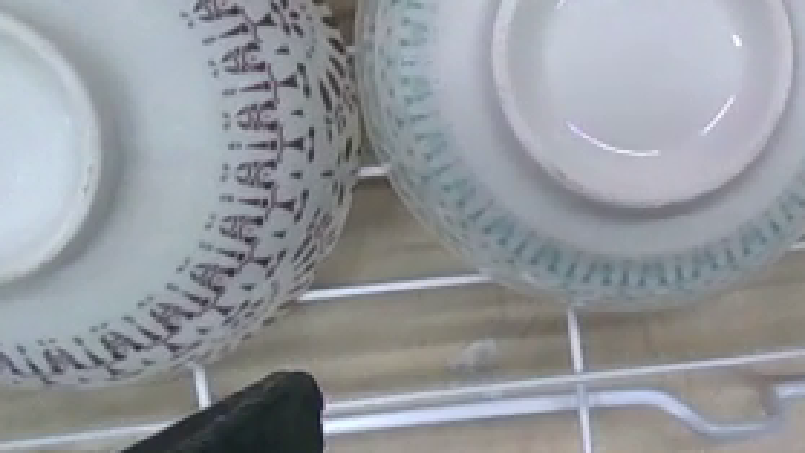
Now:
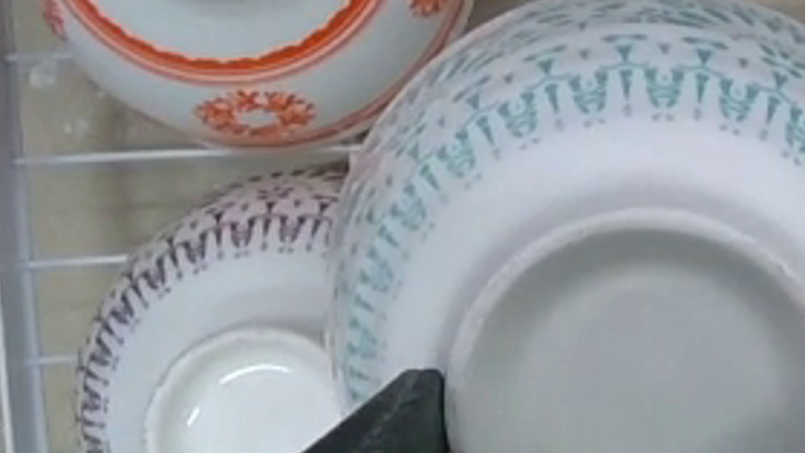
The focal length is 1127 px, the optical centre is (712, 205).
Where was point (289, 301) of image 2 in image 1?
out of view
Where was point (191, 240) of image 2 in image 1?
out of view
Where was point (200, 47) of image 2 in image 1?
out of view
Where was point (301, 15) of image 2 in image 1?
out of view
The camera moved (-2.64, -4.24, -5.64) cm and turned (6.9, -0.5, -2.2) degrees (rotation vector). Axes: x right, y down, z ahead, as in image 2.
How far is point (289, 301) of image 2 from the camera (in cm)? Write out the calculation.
Match in image 1: out of view, so can't triangulate
Depth ≈ 25.0 cm
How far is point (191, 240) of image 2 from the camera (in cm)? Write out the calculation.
Match in image 1: out of view, so can't triangulate
Depth ≈ 26.2 cm
